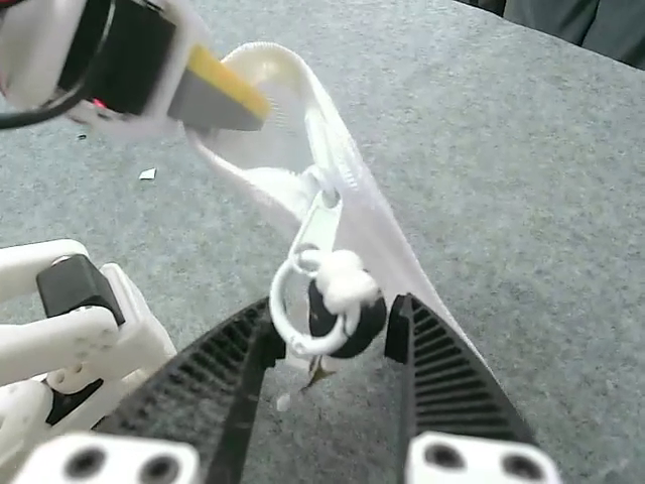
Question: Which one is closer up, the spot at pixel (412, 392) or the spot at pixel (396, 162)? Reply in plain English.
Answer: The spot at pixel (412, 392) is closer.

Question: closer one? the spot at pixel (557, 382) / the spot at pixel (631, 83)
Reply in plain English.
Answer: That's the spot at pixel (557, 382).

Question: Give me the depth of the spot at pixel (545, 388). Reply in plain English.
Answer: About 28.5 cm.

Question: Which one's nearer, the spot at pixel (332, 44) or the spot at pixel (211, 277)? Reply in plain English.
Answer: The spot at pixel (211, 277) is in front.

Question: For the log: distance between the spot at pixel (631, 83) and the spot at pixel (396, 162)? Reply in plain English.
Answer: I'd say 24.7 cm.

